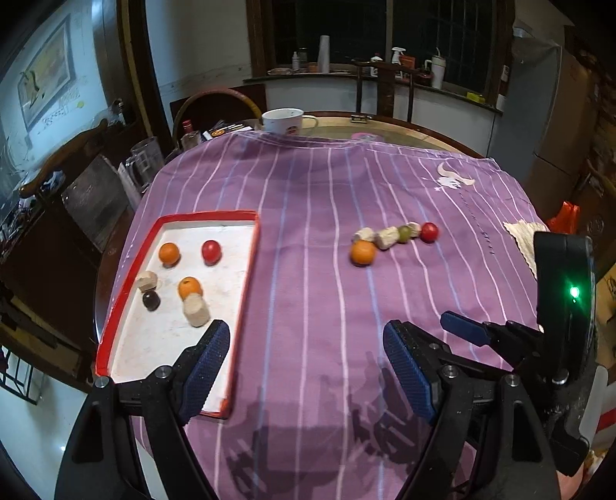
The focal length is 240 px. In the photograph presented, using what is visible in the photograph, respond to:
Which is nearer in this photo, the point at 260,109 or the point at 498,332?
the point at 498,332

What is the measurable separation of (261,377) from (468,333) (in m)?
0.211

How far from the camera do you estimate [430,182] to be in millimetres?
463

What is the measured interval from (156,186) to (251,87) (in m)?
1.383

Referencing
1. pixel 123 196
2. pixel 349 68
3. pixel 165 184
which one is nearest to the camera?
pixel 165 184

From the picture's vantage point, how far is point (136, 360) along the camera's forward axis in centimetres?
23.4

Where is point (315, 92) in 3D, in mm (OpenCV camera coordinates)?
(58, -1132, 1326)

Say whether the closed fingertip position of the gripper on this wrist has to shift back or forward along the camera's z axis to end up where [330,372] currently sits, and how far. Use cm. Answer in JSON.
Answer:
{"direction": "forward", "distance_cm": 10.4}

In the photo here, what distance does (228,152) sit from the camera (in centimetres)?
48.8

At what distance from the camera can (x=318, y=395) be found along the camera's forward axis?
0.220 meters

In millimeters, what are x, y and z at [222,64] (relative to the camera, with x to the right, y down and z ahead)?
(-594, -1372, 1167)

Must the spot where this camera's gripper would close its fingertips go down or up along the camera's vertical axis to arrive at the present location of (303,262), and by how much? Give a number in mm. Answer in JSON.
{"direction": "up", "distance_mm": 30}

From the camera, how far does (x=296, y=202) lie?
41.7 centimetres

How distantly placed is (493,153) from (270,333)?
2036mm

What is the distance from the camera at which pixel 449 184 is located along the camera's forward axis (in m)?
0.451

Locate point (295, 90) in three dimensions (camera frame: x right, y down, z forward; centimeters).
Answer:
(-8.1, -115.3, 132.6)

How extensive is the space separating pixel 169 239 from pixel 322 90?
4.877ft

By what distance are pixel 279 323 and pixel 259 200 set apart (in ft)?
0.782

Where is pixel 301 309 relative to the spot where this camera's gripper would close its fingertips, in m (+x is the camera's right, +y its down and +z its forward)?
(-0.007, 0.027, 0.156)

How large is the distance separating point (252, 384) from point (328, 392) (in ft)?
0.270

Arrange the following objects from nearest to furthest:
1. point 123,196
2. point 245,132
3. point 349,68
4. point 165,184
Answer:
1. point 165,184
2. point 245,132
3. point 123,196
4. point 349,68

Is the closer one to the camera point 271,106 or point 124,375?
point 124,375

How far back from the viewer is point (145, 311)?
0.927 ft

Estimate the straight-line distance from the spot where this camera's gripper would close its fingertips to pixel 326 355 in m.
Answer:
0.139

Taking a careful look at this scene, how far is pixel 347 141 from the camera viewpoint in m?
0.569

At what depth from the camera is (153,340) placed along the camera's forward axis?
255mm

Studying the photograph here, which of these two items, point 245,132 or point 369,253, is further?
point 245,132
